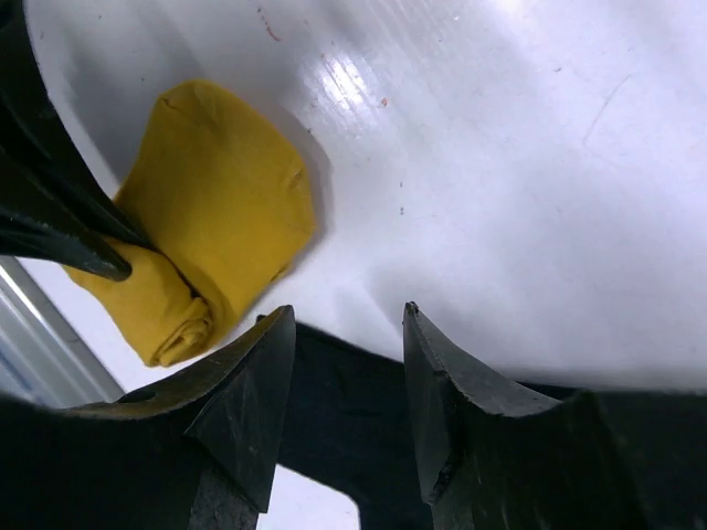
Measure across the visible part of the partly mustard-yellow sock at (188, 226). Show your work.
True size ≈ 7.9 cm
Opposite edges: (130, 172), (260, 292)
Size in the image = √((260 - 130)² + (292 - 172)²) = 177 px
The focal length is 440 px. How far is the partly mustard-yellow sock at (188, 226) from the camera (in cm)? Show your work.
Depth = focal length × true size / size in the image = 440 × 7.9 / 177 = 19.6 cm
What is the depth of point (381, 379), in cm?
19.0
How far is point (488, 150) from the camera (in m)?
0.15
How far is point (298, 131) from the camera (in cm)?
16.8
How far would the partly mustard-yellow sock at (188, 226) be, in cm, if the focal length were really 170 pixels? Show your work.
Depth = focal length × true size / size in the image = 170 × 7.9 / 177 = 7.6 cm
